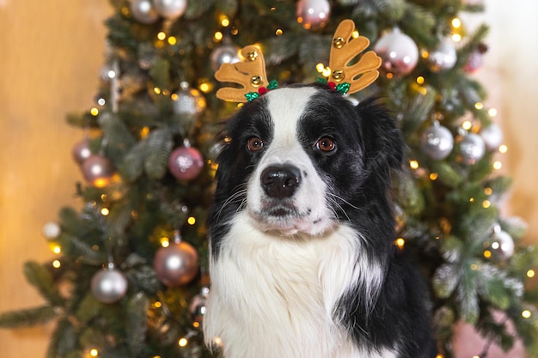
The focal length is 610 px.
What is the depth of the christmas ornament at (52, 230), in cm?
244.3
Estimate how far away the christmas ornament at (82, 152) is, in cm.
252.3
